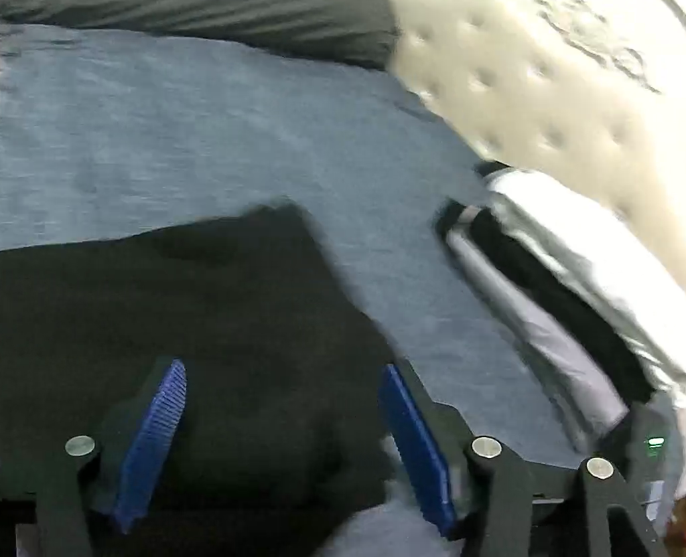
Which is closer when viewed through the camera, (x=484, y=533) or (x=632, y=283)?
(x=484, y=533)

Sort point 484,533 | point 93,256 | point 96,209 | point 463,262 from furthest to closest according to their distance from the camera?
point 463,262
point 96,209
point 93,256
point 484,533

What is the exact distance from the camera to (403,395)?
9.8cm

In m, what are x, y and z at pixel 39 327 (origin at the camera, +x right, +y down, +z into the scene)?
(-0.148, 0.027, 0.163)

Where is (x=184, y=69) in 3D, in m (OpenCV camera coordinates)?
(-0.231, -0.315, 0.531)

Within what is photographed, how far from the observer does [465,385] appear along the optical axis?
38.3 cm

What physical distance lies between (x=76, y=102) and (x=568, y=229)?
22.99 inches

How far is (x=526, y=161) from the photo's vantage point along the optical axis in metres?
0.746

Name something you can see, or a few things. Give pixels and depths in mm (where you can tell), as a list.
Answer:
- black garment (173, 306)
- cream tufted headboard (549, 99): 683 mm
- blue patterned bedspread (161, 132): 414 mm

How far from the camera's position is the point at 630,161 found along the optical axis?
599mm

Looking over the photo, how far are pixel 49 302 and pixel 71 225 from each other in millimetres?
132

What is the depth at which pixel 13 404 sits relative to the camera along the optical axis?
13.9 centimetres

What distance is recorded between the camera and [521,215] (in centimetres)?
45.9

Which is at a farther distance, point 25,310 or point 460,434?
point 25,310

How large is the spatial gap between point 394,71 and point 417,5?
183 mm

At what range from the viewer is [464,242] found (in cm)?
50.7

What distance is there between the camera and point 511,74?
2.379ft

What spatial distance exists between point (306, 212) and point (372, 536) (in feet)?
1.075
